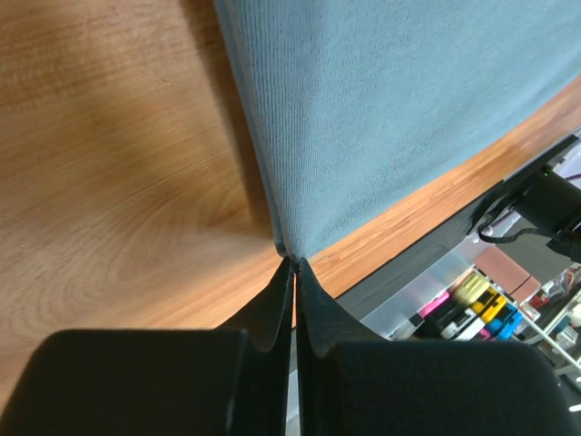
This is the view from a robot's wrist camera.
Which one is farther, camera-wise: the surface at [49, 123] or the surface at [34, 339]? The surface at [34, 339].
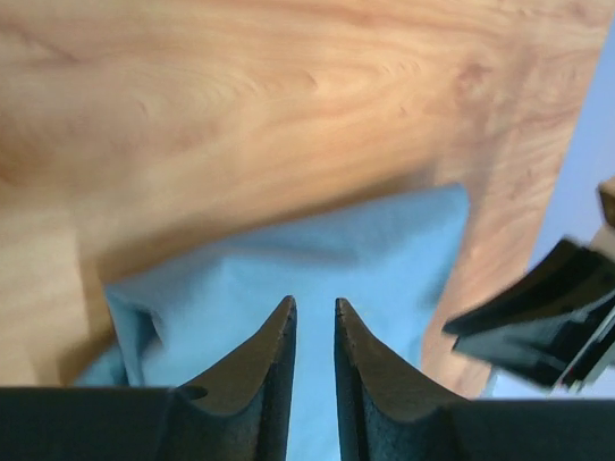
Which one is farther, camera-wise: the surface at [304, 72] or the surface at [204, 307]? The surface at [304, 72].
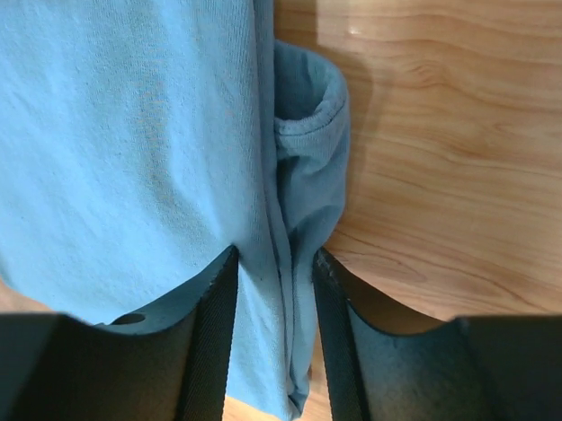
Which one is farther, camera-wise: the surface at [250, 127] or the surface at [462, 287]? The surface at [462, 287].
